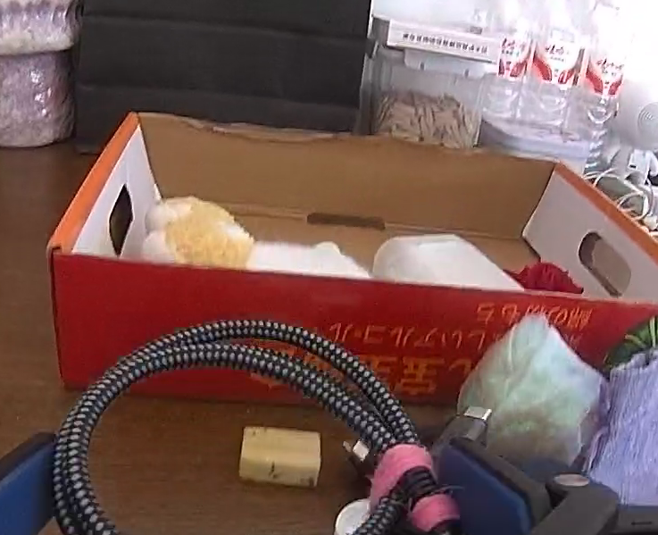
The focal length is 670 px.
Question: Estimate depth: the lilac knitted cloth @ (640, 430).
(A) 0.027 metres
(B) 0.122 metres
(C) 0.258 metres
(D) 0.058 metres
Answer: C

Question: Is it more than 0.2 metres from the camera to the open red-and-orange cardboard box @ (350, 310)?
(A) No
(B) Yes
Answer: B

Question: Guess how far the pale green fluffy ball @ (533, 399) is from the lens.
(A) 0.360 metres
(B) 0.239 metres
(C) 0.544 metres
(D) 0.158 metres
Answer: B

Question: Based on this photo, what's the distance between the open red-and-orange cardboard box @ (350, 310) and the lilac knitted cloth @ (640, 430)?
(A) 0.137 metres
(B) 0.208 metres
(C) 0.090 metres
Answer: A

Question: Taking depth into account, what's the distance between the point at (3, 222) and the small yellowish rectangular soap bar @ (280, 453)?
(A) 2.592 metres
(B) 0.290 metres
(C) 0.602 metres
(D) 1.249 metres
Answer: B

